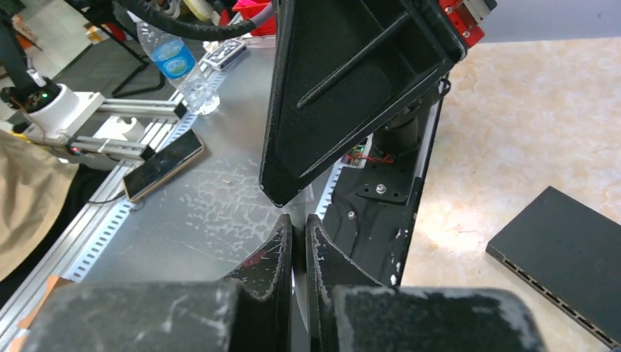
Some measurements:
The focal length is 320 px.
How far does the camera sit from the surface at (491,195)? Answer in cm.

I'd say 39.0 cm.

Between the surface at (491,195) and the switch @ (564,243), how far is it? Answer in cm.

Just about 9.3 cm.

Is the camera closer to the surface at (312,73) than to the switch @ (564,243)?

yes

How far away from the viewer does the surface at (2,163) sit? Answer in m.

It's 0.617 m away.

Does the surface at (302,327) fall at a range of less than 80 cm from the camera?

yes

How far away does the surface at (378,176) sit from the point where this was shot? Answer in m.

I'd say 0.443 m.

